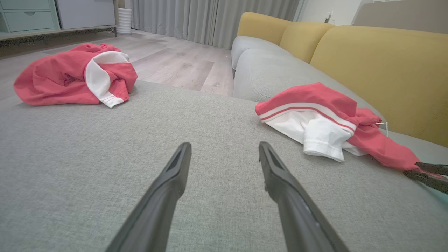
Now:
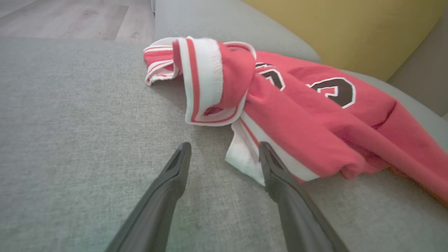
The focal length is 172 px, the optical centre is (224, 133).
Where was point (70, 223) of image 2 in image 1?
[233, 181]
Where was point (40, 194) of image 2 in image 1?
[219, 167]
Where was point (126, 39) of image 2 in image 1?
[210, 87]
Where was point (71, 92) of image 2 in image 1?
[219, 124]
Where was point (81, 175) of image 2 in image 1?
[234, 163]
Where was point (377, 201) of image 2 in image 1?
[411, 230]
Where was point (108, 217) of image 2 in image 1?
[248, 184]
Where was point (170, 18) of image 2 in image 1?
[254, 79]
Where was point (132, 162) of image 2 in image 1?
[255, 164]
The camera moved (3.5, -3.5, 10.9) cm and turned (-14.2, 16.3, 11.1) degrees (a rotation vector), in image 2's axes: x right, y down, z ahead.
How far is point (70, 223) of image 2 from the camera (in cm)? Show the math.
In image 1: (233, 181)
Lens distortion: too large to triangulate
Depth by eye ≈ 7.7 cm
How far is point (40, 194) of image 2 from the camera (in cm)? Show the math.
In image 1: (219, 167)
Lens distortion: too large to triangulate
Depth by eye ≈ 8.1 cm
